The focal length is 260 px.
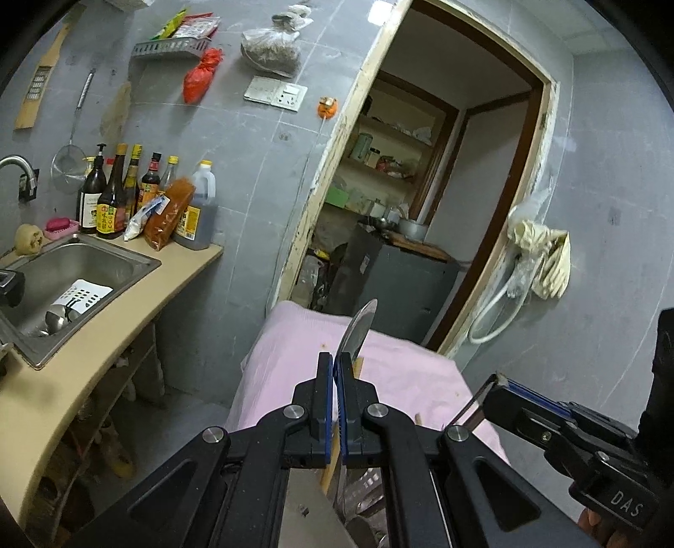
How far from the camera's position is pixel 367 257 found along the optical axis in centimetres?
128.8

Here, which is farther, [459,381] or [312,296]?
[312,296]

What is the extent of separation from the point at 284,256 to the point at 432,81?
1983 mm

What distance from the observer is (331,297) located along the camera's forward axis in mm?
1725

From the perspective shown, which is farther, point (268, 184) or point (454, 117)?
point (454, 117)

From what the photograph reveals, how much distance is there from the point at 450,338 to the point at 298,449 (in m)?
1.083

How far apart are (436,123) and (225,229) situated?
6.591 feet

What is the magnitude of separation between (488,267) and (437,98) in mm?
1665

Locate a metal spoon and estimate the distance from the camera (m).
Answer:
[358,331], 0.123 m

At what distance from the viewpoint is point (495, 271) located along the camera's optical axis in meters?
0.861

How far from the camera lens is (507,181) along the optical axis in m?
0.826

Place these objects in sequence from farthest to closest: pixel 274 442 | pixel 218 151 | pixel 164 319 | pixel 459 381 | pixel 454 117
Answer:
pixel 454 117, pixel 164 319, pixel 218 151, pixel 459 381, pixel 274 442

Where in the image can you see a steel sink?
(72, 274)

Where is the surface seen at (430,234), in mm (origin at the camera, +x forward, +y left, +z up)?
(1799, -725, 444)

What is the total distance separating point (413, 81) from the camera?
1.484m

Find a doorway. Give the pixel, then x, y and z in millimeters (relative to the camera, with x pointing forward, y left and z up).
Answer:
[421, 211], at (1935, -716, 666)

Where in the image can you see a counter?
(105, 333)

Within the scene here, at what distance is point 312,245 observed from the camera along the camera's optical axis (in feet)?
6.777

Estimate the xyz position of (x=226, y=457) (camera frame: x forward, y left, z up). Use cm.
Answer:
(6.1, 3.1, -4.8)

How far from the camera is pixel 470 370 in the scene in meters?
0.991

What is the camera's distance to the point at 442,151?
1732 mm
